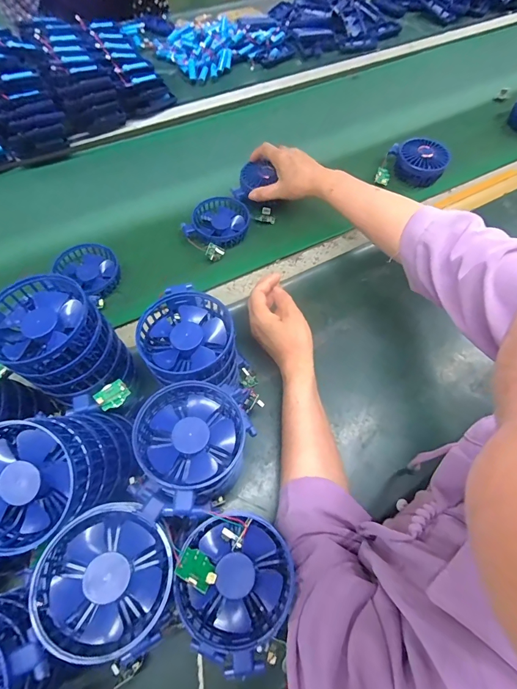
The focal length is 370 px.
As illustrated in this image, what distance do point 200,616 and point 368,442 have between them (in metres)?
0.28

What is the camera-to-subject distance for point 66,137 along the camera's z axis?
657mm

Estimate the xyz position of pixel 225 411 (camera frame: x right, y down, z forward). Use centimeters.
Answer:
(-3.0, 6.3, 33.8)

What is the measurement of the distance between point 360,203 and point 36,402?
451 millimetres

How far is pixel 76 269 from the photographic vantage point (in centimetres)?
52.1

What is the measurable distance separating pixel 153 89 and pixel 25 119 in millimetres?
235

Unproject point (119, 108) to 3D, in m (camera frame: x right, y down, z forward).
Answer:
(-0.259, -0.439, 0.679)

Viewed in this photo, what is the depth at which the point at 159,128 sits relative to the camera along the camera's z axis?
0.73 meters

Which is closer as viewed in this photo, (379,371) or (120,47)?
(379,371)

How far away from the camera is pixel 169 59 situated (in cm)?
79.3

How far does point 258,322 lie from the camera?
17.67 inches

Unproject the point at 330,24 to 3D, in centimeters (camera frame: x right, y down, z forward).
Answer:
(16.9, -74.6, 85.2)

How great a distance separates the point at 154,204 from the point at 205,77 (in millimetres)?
303

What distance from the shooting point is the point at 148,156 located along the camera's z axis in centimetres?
72.9

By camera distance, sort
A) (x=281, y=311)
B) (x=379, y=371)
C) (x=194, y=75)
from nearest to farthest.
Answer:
(x=281, y=311), (x=379, y=371), (x=194, y=75)

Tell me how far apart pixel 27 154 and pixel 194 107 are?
33.0 centimetres

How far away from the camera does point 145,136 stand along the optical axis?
716 mm

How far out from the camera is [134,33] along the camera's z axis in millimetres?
836

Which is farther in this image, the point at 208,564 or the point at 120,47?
the point at 120,47

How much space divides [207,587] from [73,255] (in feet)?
1.53

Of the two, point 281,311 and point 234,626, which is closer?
point 234,626

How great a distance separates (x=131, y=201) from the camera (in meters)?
0.72

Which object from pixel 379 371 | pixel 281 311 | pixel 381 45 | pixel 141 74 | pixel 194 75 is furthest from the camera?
pixel 381 45
